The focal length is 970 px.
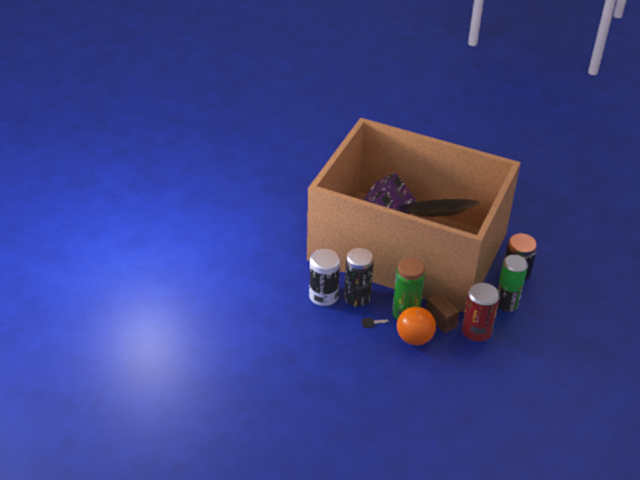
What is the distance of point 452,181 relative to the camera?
7.653 ft

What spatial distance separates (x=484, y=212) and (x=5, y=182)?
47.81 inches

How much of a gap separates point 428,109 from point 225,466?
1.31 meters

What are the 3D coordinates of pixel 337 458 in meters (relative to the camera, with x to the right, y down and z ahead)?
(0.034, 0.424, 1.880)

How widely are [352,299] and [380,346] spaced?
13.2 cm

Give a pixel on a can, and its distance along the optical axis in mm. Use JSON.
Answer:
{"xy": [511, 282], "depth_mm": 2116}

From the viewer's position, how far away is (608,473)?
1.87m

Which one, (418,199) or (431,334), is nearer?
(431,334)

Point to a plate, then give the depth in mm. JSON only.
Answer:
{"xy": [439, 206], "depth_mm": 2306}

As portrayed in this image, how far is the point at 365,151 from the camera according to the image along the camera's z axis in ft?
7.84

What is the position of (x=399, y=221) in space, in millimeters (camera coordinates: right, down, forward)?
(172, -40, 2091)

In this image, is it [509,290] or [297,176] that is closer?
[509,290]

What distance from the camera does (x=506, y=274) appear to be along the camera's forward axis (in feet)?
6.92

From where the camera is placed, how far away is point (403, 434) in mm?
1926

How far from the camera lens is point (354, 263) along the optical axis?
209.5cm

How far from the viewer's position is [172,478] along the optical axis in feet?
6.03

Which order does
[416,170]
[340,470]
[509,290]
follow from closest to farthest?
[340,470]
[509,290]
[416,170]

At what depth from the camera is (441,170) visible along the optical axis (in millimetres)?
2326

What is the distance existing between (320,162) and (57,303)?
79.5cm
